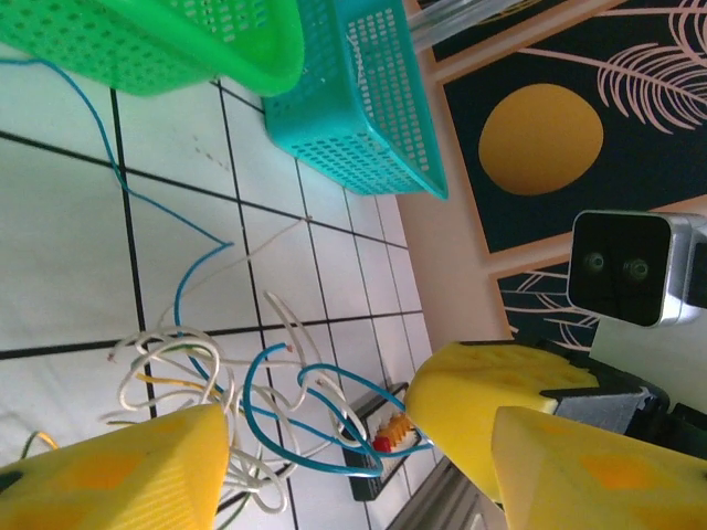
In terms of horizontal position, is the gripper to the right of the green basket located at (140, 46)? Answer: yes
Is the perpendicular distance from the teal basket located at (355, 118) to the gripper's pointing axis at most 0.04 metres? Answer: yes
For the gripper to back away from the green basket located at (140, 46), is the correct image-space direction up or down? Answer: down
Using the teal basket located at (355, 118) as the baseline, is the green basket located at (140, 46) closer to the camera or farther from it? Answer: closer
